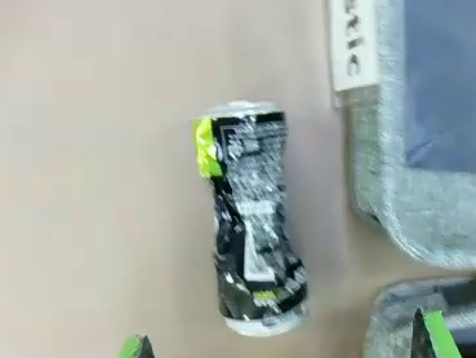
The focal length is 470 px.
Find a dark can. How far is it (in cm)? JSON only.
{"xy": [252, 234], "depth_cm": 26.4}
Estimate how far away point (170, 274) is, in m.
0.315
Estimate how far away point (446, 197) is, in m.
0.279
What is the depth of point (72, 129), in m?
0.304
